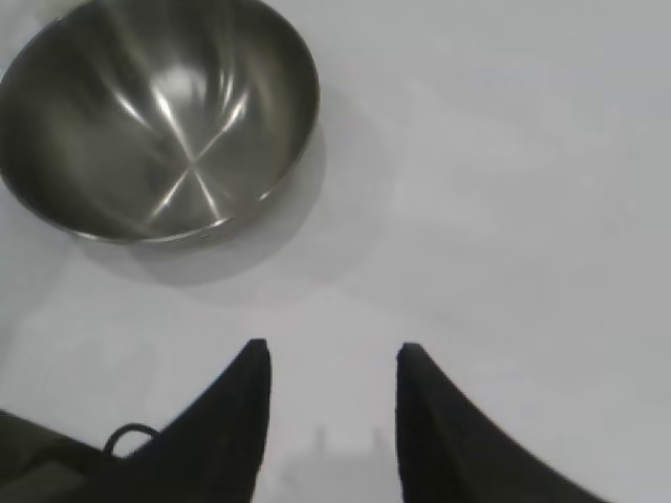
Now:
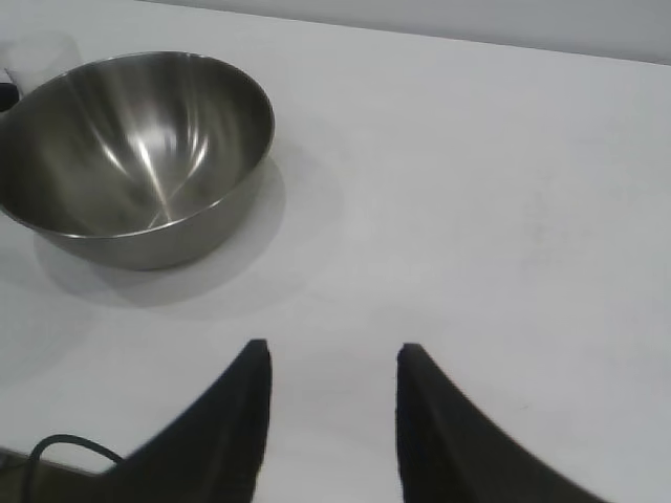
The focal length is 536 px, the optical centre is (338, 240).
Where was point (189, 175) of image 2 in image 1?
[222, 128]
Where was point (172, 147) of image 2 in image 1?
[200, 91]
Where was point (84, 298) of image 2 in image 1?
[114, 272]
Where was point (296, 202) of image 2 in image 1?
[337, 173]
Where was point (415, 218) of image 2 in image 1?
[468, 205]
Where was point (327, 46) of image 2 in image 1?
out of view
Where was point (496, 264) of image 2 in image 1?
[552, 272]
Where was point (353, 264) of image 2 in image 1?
[394, 258]
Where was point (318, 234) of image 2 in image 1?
[358, 216]
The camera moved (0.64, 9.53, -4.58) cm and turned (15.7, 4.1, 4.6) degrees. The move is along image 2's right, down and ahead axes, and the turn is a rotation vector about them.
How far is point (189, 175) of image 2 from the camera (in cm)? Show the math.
In image 1: (222, 128)
Lens distortion: small
With the camera's turn undone = (222, 128) rotated by (-15.7, -4.1, -4.6) degrees = (181, 287)
Shift in y = 287 − 175 = 112 px
Pixels from centre = 287 − 240 = 47 px
Depth = (focal length × move down − pixels from centre × move ahead) ÷ shift = (536 × 9.53 − 47 × (-4.58)) ÷ 112 = (5108.08 − (-215.26)) ÷ 112 = 5323.34 ÷ 112 = 47.5 cm
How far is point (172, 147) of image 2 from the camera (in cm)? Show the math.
In image 1: (200, 91)
Lens distortion: small
With the camera's turn undone = (200, 91) rotated by (-15.7, -4.1, -4.6) degrees = (158, 253)
Shift in y = 253 − 147 = 106 px
Pixels from centre = 253 − 240 = 13 px
Depth = (focal length × move down − pixels from centre × move ahead) ÷ shift = (536 × 9.53 − 13 × (-4.58)) ÷ 106 = (5108.08 − (-59.54)) ÷ 106 = 5167.62 ÷ 106 = 48.8 cm
